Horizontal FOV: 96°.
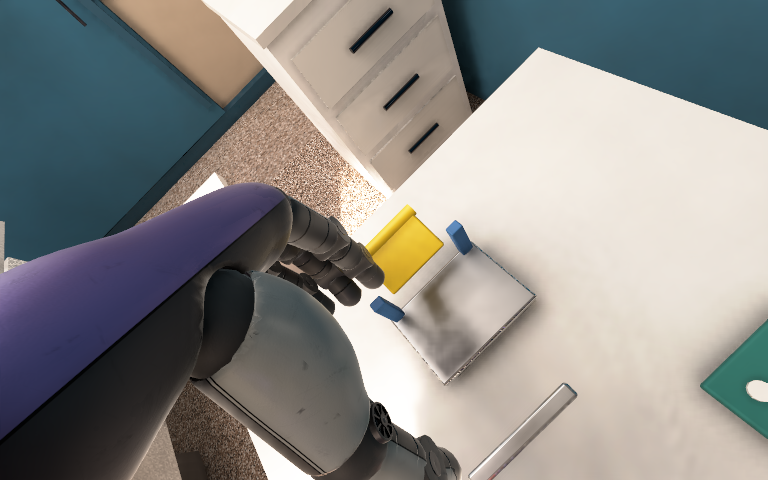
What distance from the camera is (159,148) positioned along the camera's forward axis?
216.9 cm

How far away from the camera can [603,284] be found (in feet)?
1.216

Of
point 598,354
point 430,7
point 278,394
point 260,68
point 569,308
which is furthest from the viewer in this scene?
point 260,68

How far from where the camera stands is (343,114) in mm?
1126

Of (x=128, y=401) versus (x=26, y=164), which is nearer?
(x=128, y=401)

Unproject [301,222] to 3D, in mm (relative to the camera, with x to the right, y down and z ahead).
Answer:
(-54, -11, 228)

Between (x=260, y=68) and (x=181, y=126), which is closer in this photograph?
(x=181, y=126)

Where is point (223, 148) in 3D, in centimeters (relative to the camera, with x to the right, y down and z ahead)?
(-105.8, -60.3, 229.9)

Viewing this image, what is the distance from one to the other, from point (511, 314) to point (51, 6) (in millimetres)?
2297

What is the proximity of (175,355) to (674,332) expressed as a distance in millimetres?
413

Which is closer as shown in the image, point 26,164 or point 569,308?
point 569,308

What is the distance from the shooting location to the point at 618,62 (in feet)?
3.003

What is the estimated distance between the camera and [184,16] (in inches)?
75.39

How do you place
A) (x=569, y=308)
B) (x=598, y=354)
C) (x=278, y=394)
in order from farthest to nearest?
1. (x=569, y=308)
2. (x=598, y=354)
3. (x=278, y=394)

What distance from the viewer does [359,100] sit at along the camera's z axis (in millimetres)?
1130

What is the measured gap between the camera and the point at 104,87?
6.017 feet

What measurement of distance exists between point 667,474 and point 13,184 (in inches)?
108.26

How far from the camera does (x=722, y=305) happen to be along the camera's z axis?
1.068 feet

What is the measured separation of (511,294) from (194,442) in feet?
5.613

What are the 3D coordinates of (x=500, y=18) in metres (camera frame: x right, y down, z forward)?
(0.375, -0.712, 1.121)

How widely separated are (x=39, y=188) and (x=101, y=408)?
8.658 ft

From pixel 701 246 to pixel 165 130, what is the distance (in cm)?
251.9

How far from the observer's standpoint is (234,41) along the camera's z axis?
6.983 feet
